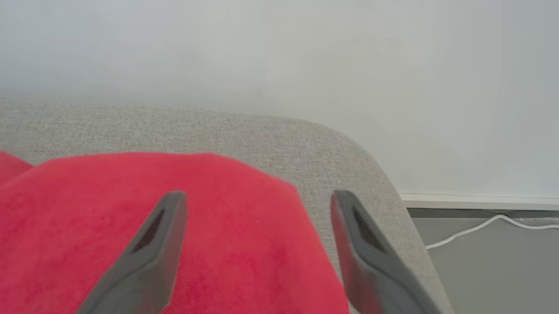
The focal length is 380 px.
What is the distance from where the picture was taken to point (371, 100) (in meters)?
0.490

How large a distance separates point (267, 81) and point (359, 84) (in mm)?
118

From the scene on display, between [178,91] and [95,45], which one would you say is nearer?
[95,45]

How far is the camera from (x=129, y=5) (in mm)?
327

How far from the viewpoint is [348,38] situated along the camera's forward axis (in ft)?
1.337

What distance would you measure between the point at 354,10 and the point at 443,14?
10.4 cm

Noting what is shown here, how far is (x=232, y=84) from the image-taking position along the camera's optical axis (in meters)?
0.423

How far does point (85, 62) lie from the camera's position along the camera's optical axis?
36.1cm

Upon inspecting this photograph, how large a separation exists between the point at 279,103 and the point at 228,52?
99 millimetres

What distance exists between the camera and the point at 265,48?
394 mm

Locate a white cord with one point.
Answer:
[544,227]

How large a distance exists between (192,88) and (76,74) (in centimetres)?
11.6

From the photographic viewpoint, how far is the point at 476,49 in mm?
453

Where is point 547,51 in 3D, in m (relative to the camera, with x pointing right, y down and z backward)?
(0.337, -0.133, -0.473)

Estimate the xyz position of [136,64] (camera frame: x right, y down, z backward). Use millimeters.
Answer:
(-144, -94, -375)

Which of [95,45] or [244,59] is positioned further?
[244,59]

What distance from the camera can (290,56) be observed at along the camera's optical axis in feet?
1.343

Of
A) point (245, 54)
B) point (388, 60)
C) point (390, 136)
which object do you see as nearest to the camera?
point (245, 54)
